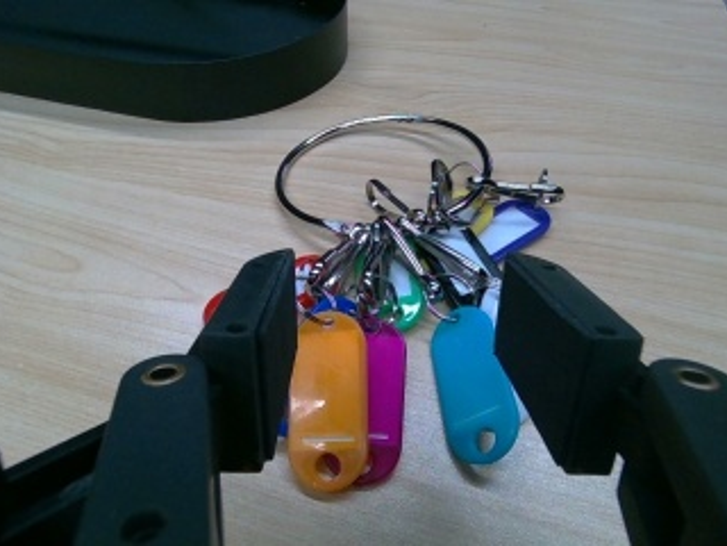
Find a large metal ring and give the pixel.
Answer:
(385, 171)

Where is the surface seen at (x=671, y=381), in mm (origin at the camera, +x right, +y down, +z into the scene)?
(41, 14, 66)

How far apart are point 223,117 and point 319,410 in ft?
0.551

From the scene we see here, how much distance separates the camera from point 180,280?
0.577 feet

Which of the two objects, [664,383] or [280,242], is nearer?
[664,383]

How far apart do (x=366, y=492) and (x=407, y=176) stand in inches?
5.24

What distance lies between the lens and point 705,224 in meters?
0.198

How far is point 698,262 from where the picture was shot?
18.4 cm

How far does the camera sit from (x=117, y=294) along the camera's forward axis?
17.1 centimetres

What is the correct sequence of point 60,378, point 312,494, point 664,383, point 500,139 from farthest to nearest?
point 500,139 → point 60,378 → point 312,494 → point 664,383

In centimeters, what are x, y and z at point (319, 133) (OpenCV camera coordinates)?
(-2.1, -6.6, 23.2)

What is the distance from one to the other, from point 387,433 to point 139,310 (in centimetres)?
9.5

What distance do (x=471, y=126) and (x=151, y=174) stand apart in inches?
5.95

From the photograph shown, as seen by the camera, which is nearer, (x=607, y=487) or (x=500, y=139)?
(x=607, y=487)

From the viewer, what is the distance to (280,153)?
0.741 ft

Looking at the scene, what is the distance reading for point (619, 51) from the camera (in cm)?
29.6

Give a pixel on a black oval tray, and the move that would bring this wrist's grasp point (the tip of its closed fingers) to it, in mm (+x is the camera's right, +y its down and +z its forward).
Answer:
(107, 69), offset (-127, -101, 115)

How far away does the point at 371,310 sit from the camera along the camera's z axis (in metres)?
0.153

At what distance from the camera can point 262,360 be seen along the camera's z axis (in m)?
0.074
